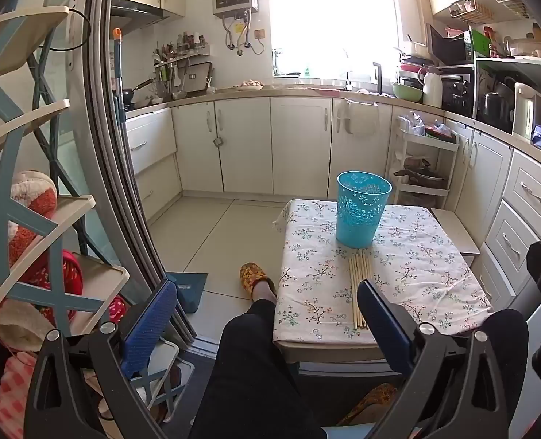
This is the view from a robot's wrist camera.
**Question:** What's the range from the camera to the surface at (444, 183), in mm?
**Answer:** 977 mm

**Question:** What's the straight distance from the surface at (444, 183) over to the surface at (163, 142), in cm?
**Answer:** 175.6 cm

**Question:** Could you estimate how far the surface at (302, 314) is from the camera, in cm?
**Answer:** 37.0 cm

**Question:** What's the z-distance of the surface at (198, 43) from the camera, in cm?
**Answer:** 138.1 cm

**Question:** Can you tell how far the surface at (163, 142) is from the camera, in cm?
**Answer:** 131.7 cm

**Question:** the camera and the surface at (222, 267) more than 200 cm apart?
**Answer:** No

